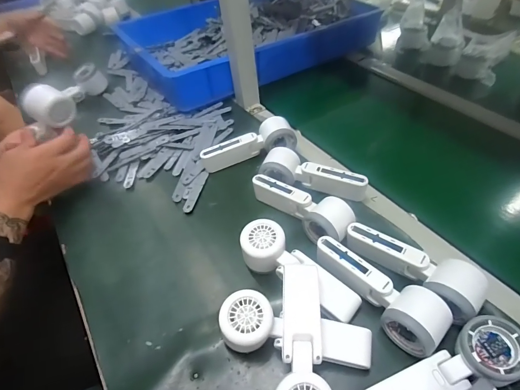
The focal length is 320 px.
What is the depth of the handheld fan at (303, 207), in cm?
47.9
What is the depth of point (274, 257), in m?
0.379
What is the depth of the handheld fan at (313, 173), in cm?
51.1
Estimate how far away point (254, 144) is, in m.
0.559
